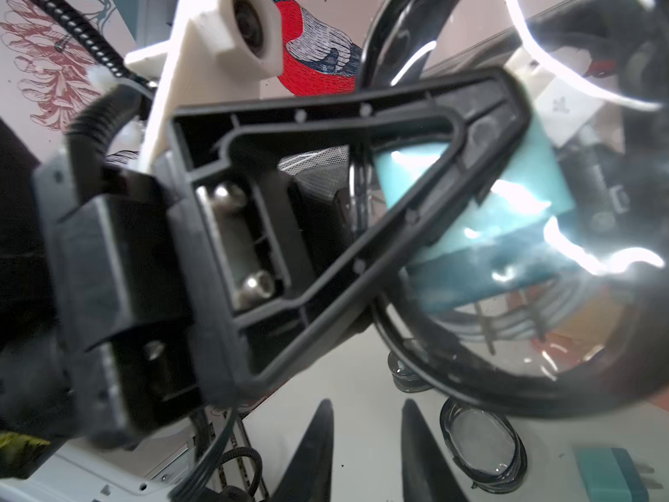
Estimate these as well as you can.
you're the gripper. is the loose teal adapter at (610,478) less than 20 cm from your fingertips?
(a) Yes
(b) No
b
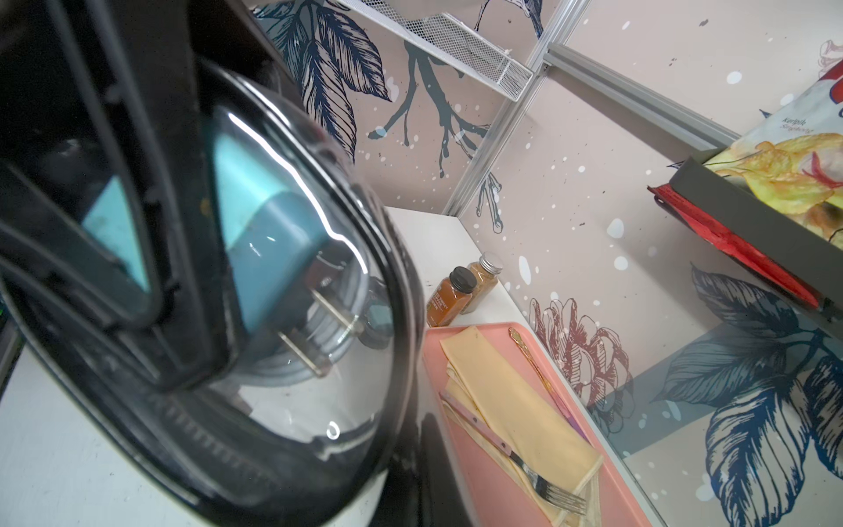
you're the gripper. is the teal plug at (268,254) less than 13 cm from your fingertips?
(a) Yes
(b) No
a
